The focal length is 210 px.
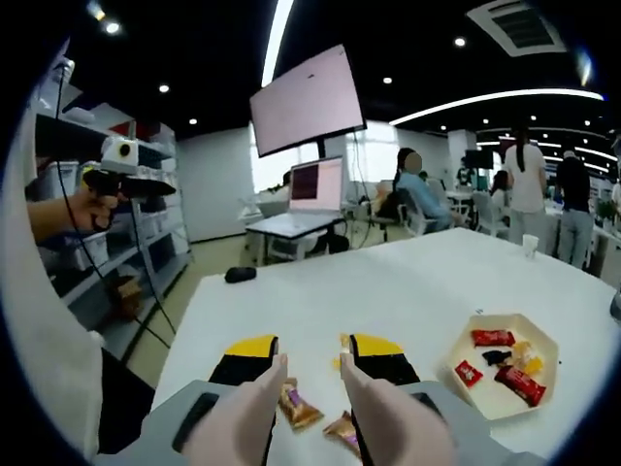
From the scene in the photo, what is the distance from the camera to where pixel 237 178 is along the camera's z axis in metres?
4.21

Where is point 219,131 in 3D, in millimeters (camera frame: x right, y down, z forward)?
(-2151, -2488, 3867)

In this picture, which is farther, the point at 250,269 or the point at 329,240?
the point at 329,240

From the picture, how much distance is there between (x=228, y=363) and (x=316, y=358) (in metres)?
0.24

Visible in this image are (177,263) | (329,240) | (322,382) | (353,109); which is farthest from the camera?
(177,263)

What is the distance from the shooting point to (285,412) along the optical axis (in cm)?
17.7

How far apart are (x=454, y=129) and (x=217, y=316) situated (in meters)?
6.70

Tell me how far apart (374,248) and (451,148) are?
609.0 centimetres

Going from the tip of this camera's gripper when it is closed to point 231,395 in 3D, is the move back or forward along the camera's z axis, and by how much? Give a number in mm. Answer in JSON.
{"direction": "back", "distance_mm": 82}

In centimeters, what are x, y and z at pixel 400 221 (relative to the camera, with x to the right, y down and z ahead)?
(104.2, -22.4, 232.3)

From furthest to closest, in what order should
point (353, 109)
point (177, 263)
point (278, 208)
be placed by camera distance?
point (177, 263) > point (278, 208) > point (353, 109)

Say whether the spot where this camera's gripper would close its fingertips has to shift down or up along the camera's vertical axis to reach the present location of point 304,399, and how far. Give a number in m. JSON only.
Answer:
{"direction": "down", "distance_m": 0.146}

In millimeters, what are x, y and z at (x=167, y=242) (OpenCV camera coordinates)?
(-2413, 31, 2765)

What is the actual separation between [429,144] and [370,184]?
263.9 cm

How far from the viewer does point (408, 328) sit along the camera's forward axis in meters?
0.31

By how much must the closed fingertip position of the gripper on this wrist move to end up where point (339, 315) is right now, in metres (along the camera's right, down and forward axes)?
(0.038, 0.090, 0.253)

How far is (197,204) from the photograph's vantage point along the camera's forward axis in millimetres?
4086

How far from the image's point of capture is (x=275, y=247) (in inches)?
71.45

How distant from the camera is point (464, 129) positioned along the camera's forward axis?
3.99 metres

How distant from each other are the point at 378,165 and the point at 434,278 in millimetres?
5147

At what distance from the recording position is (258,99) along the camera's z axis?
0.82m

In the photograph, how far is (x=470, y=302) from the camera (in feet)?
1.08

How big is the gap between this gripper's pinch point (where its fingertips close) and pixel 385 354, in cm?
5.3

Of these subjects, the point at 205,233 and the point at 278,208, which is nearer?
the point at 278,208

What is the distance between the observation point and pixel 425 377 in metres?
0.20

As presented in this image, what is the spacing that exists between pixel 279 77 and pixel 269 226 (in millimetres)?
674
